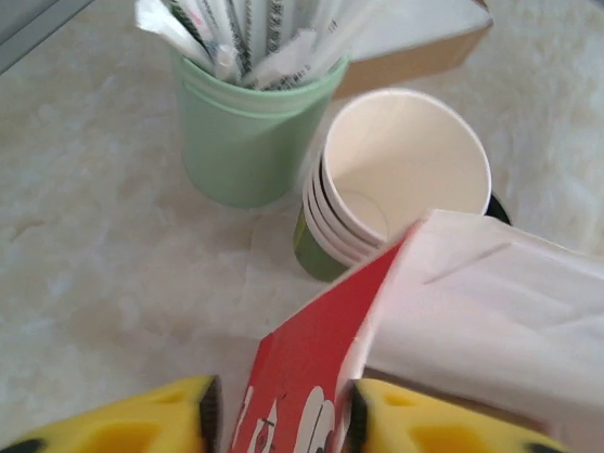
Q: How far from the camera would you say the spot at column 101, row 196 is?
A. 17.6 cm
B. 64.8 cm
C. 33.8 cm
A: C
Q: Measure the spot at column 376, row 8 to the spot at column 458, row 102, straight line.
A. 58.0 cm
B. 28.8 cm
C. 14.3 cm
A: B
Q: Please verify whether the lens is less than 9.2 cm from the spot at column 364, row 21.
A. Yes
B. No
A: B
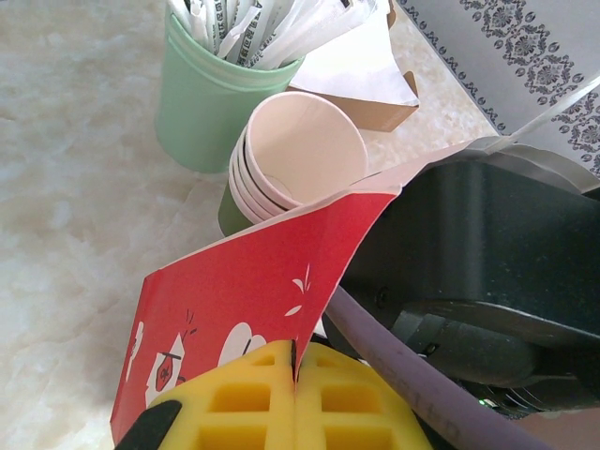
Q: How far from the camera would you say the spot at column 308, row 250 is?
A. 16.7 cm
B. 10.3 cm
A: B
Q: Measure the spot at column 487, row 170 to the spot at column 97, row 397, straight line.
A. 17.8 cm
B. 31.7 cm
C. 10.0 cm
A: B
Q: Please verify whether the lens is less than 26 cm from the spot at column 439, row 138.
A. No
B. Yes
A: A
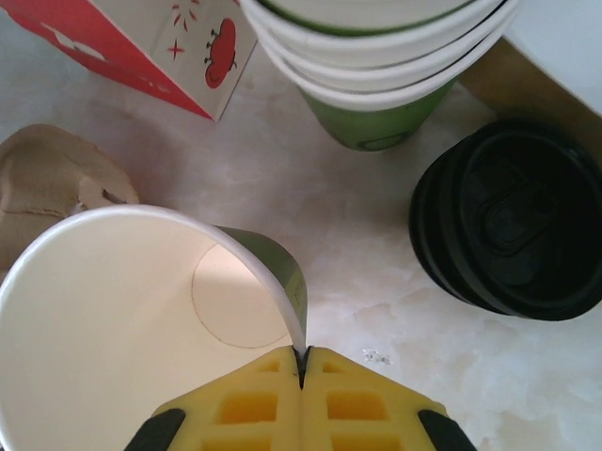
Q: How far from the camera would you say the spot at column 227, row 13 is?
A. 20.1 cm
B. 38.3 cm
C. 10.5 cm
D. 5.5 cm
A: A
Q: Measure the spot at column 46, row 220 to the spot at column 477, row 30, straight line.
A. 25.6 cm
B. 46.9 cm
A: A
Q: Please verify whether the lens is less than 10 cm from the spot at column 46, row 220.
A. Yes
B. No
A: B
